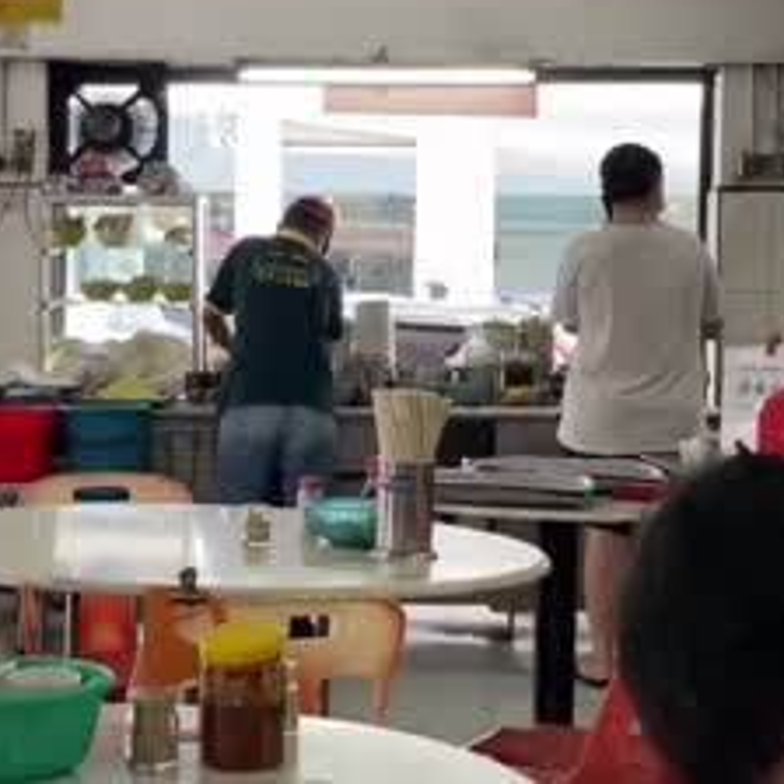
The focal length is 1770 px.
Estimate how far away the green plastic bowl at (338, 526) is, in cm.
310.5
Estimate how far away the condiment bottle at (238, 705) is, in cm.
188.2
